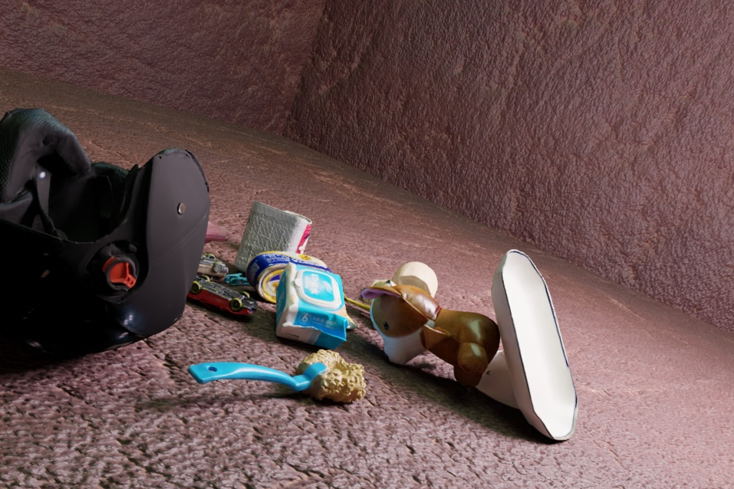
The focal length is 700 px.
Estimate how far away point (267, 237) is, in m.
1.107
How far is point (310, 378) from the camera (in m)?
0.744
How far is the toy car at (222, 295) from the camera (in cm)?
96.9
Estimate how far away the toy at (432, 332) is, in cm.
100.0
